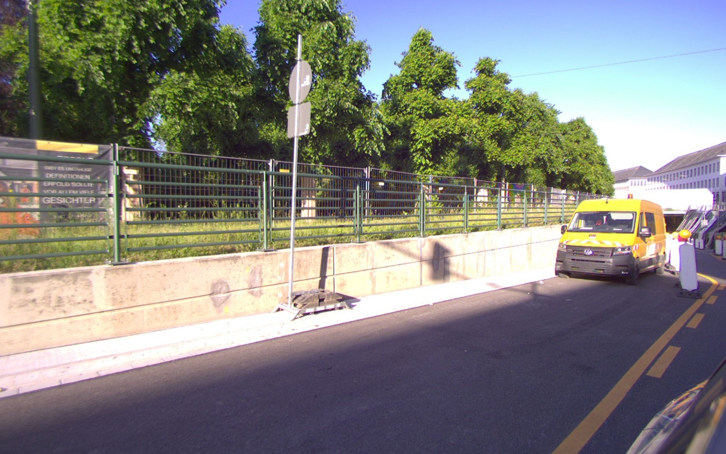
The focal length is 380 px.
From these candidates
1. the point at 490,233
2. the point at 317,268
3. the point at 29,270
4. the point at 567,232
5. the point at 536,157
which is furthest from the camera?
the point at 536,157

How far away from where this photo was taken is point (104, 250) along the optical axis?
14.9 feet

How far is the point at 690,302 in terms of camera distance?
782cm

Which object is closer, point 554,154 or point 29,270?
point 29,270

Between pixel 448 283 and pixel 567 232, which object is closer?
pixel 448 283

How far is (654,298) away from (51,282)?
34.2ft

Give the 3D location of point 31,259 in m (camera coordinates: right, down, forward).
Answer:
(-4.13, 0.39, 4.76)

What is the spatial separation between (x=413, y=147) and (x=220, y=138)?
9.64m

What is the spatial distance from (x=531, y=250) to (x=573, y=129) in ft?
110

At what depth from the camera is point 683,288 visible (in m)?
9.02

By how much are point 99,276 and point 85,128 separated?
15.9 meters

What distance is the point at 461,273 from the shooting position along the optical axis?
31.7 feet

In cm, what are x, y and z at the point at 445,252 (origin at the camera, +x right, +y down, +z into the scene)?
(196, 58, 913)

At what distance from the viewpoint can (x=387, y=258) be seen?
25.2 feet

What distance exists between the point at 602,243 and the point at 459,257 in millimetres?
4390

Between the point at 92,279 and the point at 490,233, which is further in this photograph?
the point at 490,233

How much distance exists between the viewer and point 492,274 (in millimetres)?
10702

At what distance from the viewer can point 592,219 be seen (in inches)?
498

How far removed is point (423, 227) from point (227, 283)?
625cm

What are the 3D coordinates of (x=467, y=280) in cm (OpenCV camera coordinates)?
(255, 126, 942)

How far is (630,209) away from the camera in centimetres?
1152

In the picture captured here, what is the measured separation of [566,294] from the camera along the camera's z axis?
851cm

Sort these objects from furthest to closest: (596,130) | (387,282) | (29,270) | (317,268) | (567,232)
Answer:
(596,130) → (567,232) → (387,282) → (317,268) → (29,270)
